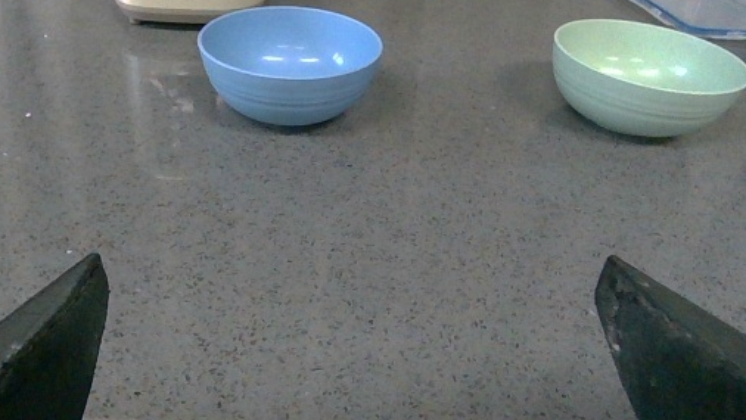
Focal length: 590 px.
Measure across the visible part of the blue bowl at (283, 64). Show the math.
True size ~ 11.6 cm
Edge pixels: (204, 65), (376, 65)
Size in the image = 376 - 204 = 172 px
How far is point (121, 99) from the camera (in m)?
0.463
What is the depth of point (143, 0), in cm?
55.5
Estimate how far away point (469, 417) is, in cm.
23.9
